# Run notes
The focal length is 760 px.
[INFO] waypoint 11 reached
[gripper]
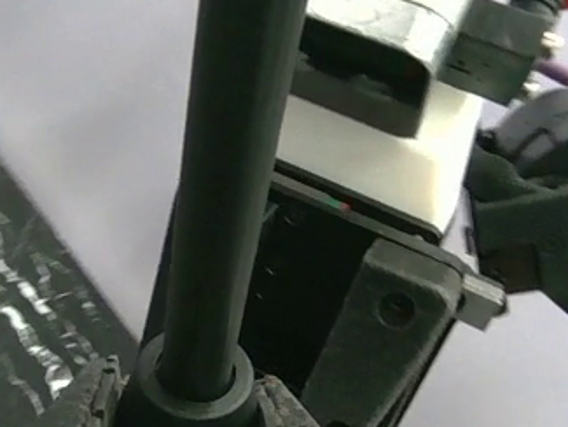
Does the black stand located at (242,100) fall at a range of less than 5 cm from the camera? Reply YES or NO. NO
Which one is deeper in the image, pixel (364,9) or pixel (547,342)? Pixel (547,342)
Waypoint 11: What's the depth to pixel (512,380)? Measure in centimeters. 60.2 cm
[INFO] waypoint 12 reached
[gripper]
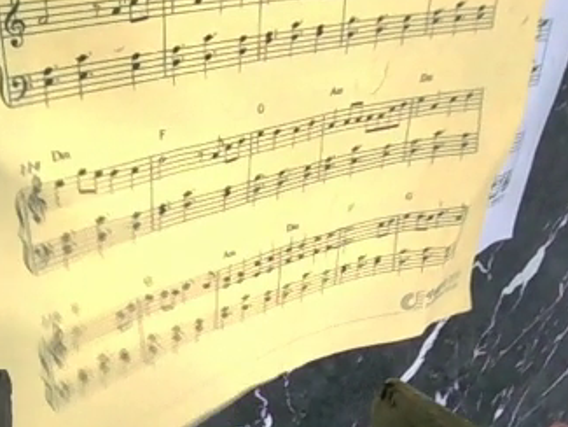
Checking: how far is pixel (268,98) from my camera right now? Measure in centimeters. 22.1 cm
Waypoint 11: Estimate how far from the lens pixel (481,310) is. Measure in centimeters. 18.0 cm
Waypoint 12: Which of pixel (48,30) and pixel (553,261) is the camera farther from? Pixel (553,261)
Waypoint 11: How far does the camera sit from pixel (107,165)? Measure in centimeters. 62.2 cm
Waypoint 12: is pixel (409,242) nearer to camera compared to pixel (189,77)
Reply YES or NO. NO
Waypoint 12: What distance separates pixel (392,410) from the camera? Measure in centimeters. 13.3 cm
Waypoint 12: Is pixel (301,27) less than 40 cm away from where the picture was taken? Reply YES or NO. YES
